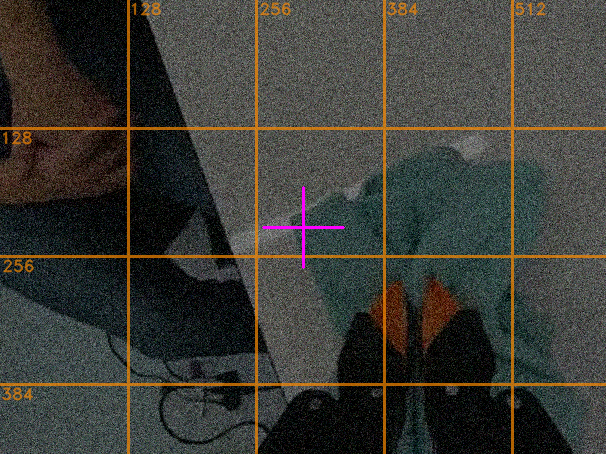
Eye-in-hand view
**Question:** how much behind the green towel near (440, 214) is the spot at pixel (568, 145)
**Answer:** 5.9 centimeters

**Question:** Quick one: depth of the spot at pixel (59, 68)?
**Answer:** 54.1 centimeters

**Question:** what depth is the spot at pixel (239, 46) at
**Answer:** 34.5 centimeters

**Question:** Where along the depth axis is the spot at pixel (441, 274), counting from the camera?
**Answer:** 16.9 centimeters

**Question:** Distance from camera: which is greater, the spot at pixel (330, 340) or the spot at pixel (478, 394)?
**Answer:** The spot at pixel (330, 340)

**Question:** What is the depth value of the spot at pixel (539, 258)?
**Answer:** 23.8 centimeters

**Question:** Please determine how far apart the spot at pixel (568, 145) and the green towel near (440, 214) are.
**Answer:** 13.4 centimeters

